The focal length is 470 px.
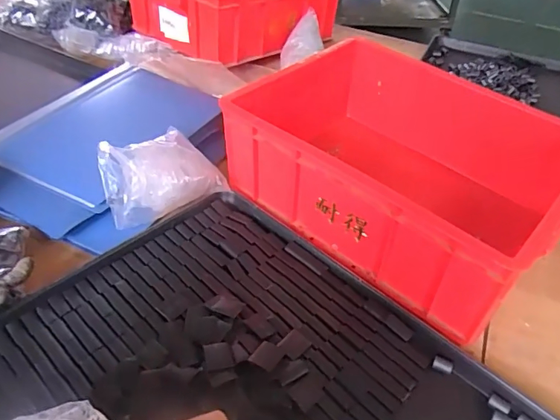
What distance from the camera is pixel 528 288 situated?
59.0 cm

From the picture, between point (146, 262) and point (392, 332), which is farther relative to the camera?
point (146, 262)

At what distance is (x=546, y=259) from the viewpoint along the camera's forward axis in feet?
2.038

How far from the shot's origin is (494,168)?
0.687 meters

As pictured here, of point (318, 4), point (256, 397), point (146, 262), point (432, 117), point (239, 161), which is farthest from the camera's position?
point (318, 4)

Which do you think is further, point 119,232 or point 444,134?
point 444,134

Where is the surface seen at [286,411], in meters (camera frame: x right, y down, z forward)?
(0.007, 0.188, 0.438)

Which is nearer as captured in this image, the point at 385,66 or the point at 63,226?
the point at 63,226

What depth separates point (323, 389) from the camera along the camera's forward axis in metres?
0.457

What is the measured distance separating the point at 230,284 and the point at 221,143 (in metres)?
0.287

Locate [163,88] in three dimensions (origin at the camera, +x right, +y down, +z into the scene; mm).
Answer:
(-209, -219, 851)

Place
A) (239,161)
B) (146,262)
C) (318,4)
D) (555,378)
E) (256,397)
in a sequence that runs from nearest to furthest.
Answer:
1. (256,397)
2. (555,378)
3. (146,262)
4. (239,161)
5. (318,4)

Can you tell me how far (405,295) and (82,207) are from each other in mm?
428

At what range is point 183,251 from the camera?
0.597 metres

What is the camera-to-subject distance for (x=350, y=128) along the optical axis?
83.0 cm

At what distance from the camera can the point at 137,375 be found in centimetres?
46.3

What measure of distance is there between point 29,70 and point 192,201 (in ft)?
1.967

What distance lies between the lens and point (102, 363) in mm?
478

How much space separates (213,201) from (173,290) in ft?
0.501

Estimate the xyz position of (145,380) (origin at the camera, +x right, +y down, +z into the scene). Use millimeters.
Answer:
(-128, 163, 456)

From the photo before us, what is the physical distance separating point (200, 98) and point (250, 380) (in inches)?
21.10

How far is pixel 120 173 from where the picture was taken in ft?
2.040

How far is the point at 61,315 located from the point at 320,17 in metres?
0.827
